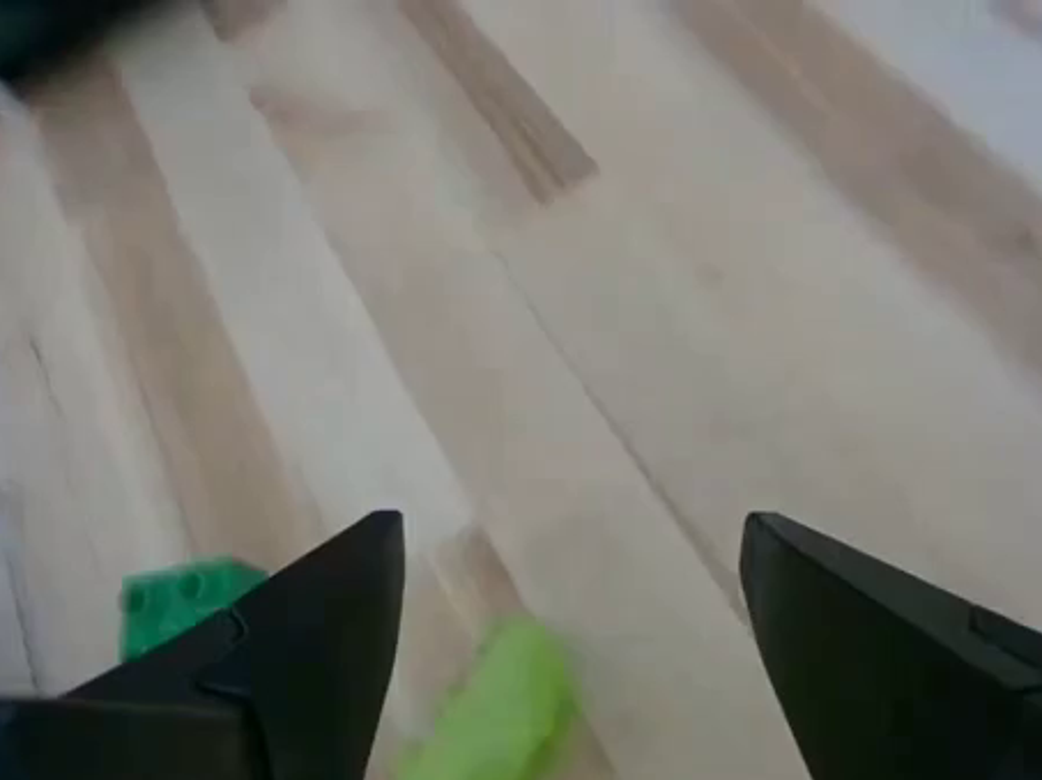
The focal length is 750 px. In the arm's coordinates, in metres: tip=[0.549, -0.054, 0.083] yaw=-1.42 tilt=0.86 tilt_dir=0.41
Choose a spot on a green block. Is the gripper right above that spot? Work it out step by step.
Green block: at (173, 597)
Going straight down, the gripper lands at: (655, 650)
Error right in the picture ≈ -0.118 m
Error up in the picture ≈ 0.014 m
Picture right, in the arm's axes = (cos(yaw), sin(yaw)) = (cos(-1.42), sin(-1.42)) = (0.150, -0.989)
Picture up, in the arm's axes = (-sin(yaw), cos(yaw)) = (0.989, 0.150)
Move = error right × picture right + error up × picture up = -0.118 × (0.150, -0.989) + 0.014 × (0.989, 0.150) = (-0.004, 0.119) m
Goal = tip + move = (0.549, -0.054) + (-0.004, 0.119) = (0.545, 0.065) m
Length of the move = √((-0.004)² + 0.119²) = 0.119 m
Lined up (within 0.02 m)? 0.119 ≥ 0.02, so no
